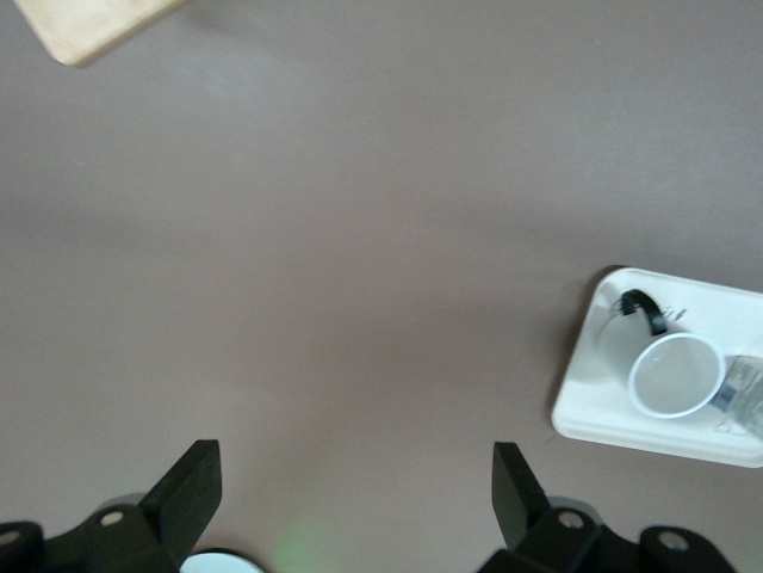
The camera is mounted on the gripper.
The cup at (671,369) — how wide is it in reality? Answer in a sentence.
To fit around the cup at (671,369), the fingers should spread 0.082m.

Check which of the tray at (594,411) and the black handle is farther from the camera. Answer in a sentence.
Of the tray at (594,411) and the black handle, the more remote from the camera is the tray.

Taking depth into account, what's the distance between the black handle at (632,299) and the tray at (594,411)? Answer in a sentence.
The 3D distance between the black handle at (632,299) and the tray at (594,411) comes to 0.163m.

